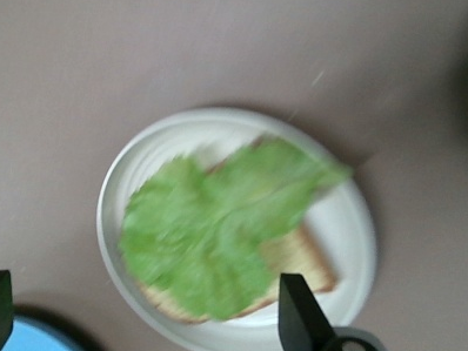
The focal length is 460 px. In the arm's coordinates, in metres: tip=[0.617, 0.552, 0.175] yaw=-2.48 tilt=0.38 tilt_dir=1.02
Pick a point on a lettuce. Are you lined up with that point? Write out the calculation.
Lettuce: at (206, 229)
Going straight down, the gripper lands at: (242, 154)
Offset right in the picture ~ -0.025 m
Offset up in the picture ~ -0.059 m
Picture right, in the arm's axes = (cos(yaw), sin(yaw)) = (cos(-2.48), sin(-2.48)) = (-0.789, -0.614)
Picture up, in the arm's axes = (-sin(yaw), cos(yaw)) = (0.614, -0.789)
Move = offset right * picture right + offset up * picture up = -0.025 * (-0.789, -0.614) + (-0.059) * (0.614, -0.789) = (-0.017, 0.062) m
Target = tip + move = (0.617, 0.552) + (-0.017, 0.062) = (0.600, 0.614) m
Distance to move = sqrt((-0.017)**2 + 0.062**2) = 0.064 m
Lined up (within 0.02 m)? 0.064 >= 0.02, so no
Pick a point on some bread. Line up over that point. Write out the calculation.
Bread: at (303, 261)
Going straight down, the gripper lands at: (242, 154)
Offset right in the picture ~ 0.043 m
Offset up in the picture ~ -0.073 m
Picture right, in the arm's axes = (cos(yaw), sin(yaw)) = (cos(-2.48), sin(-2.48)) = (-0.789, -0.614)
Picture up, in the arm's axes = (-sin(yaw), cos(yaw)) = (0.614, -0.789)
Move = offset right * picture right + offset up * picture up = 0.043 * (-0.789, -0.614) + (-0.073) * (0.614, -0.789) = (-0.079, 0.031) m
Target = tip + move = (0.617, 0.552) + (-0.079, 0.031) = (0.538, 0.583) m
Distance to move = sqrt((-0.079)**2 + 0.031**2) = 0.085 m
Lined up already (within 0.02 m)? 0.085 >= 0.02, so no
